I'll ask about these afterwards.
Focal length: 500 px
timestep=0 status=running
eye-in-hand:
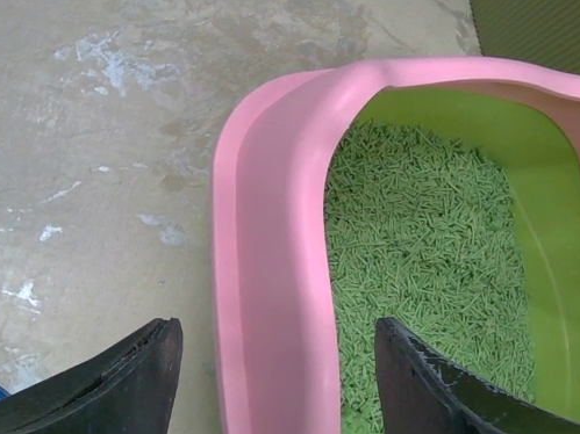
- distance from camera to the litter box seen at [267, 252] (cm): 23
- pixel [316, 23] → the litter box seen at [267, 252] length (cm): 24
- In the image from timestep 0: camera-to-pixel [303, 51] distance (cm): 39
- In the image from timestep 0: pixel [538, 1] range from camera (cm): 39
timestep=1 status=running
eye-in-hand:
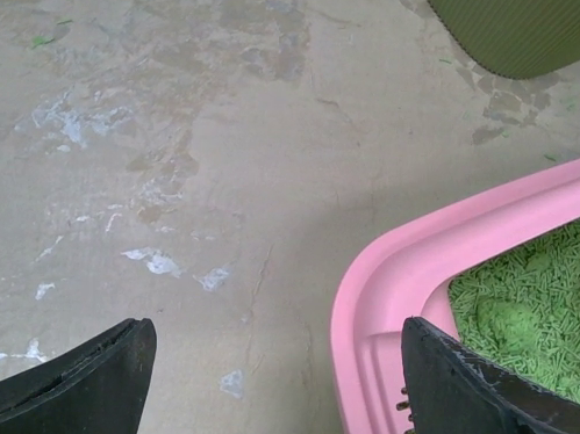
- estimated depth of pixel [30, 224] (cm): 33
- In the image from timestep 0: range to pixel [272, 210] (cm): 22
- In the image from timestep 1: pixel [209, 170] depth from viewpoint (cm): 36
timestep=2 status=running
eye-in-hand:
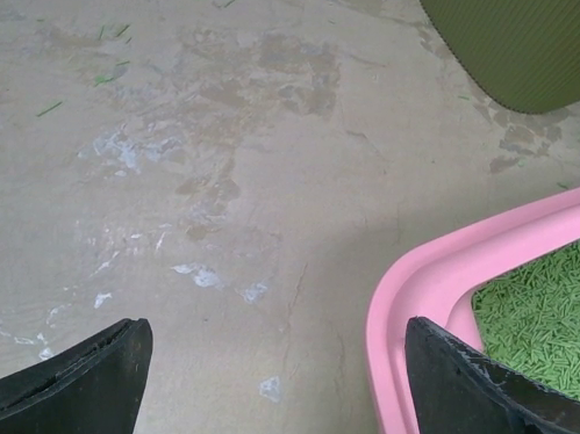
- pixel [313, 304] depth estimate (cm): 37
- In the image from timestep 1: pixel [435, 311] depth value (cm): 25
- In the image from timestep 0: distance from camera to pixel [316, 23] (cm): 40
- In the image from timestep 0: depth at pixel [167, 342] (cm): 13
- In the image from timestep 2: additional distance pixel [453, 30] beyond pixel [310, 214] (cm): 7
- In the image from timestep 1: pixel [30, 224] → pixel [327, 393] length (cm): 22
